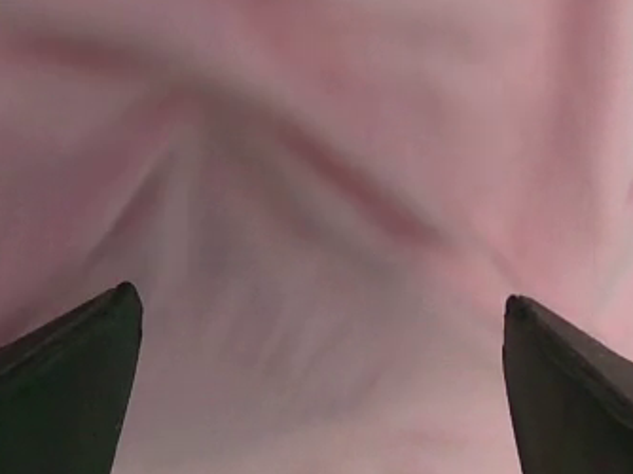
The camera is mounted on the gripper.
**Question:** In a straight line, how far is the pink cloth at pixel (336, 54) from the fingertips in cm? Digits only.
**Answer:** 6.2

